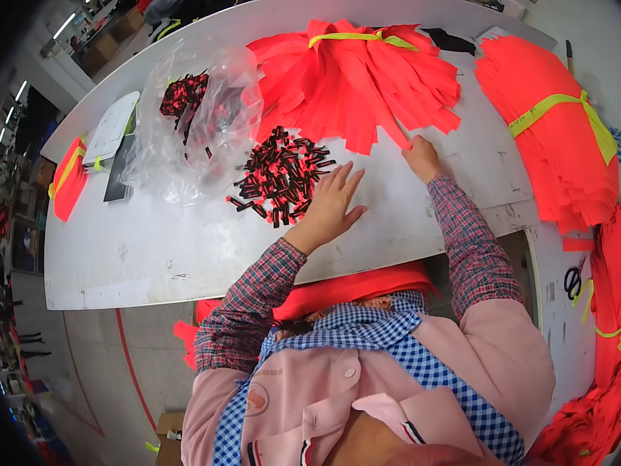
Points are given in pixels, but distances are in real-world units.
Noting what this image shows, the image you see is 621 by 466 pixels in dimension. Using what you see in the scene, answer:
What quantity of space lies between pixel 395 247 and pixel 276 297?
0.279 meters

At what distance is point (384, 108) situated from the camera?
53.9 cm

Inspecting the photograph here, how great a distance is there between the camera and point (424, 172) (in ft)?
1.397

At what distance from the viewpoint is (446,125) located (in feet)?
1.746

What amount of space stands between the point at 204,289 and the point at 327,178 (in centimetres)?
38.6

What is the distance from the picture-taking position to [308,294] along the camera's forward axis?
1.693 feet

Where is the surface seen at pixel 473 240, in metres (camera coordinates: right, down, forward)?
(0.256, 0.011, 0.314)

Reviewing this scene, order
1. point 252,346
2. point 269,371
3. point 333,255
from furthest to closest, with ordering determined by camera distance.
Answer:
1. point 333,255
2. point 252,346
3. point 269,371

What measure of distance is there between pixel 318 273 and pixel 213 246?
0.860 ft

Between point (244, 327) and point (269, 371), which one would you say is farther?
point (244, 327)

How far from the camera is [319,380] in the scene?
8.05 inches

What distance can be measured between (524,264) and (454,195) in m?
0.424

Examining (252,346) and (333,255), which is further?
(333,255)

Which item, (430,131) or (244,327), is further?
(430,131)

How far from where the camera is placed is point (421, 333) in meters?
0.216

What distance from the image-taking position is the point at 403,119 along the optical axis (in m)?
0.554

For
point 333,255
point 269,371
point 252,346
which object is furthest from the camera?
point 333,255

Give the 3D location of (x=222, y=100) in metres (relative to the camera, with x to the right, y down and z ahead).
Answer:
(-0.264, -0.379, 0.580)

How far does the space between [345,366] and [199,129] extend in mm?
640

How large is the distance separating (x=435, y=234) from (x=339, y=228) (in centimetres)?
24.9

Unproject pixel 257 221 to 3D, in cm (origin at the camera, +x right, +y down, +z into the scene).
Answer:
(-12.3, -2.6, 54.2)

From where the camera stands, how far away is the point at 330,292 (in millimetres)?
516

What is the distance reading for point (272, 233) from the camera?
1.765ft
